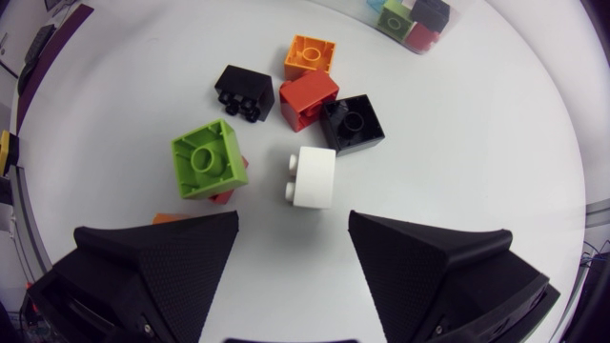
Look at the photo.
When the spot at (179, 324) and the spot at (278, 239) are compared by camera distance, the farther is the spot at (278, 239).
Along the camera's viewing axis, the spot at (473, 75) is 17.1 cm out.
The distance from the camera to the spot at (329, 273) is 12.7 cm.
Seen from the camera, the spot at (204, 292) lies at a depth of 7.0 cm.
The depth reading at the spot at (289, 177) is 14.1 cm.
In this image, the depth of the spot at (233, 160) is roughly 9.9 cm.
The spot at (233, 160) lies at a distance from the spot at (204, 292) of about 6.1 cm.
